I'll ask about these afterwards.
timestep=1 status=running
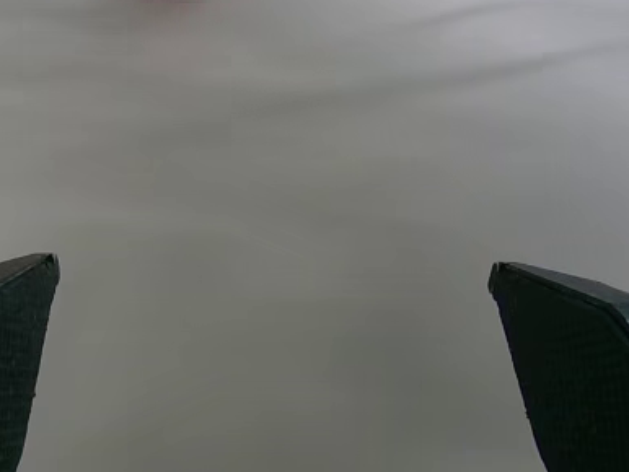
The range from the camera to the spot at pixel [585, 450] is 0.079 m.
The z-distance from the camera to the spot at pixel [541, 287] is 0.089 m.
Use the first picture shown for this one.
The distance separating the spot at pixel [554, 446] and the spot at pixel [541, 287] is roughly 0.020 m.
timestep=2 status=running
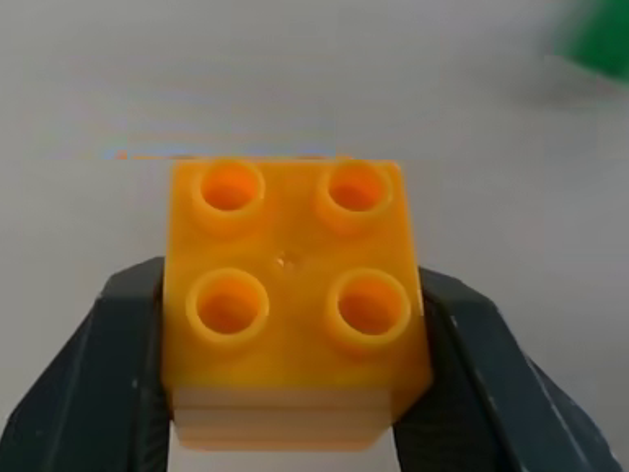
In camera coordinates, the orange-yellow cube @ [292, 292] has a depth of 0.082 m.
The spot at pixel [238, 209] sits 0.084 m from the camera.
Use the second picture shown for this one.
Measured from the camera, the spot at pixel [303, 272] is 0.083 m away.
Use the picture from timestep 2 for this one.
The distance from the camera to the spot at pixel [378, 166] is 0.091 m.
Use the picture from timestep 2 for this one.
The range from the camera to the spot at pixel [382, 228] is 0.087 m.
